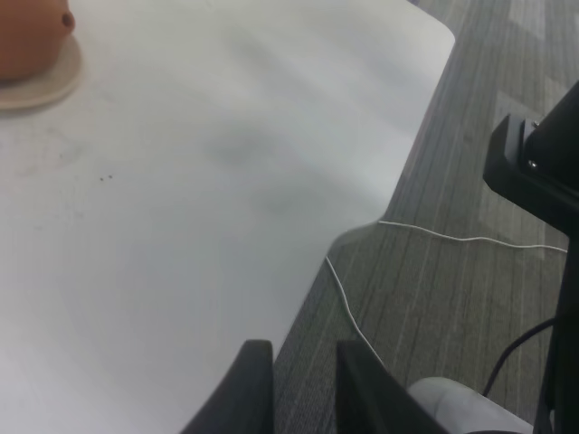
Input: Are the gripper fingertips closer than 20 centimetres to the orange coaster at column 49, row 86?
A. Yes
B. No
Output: B
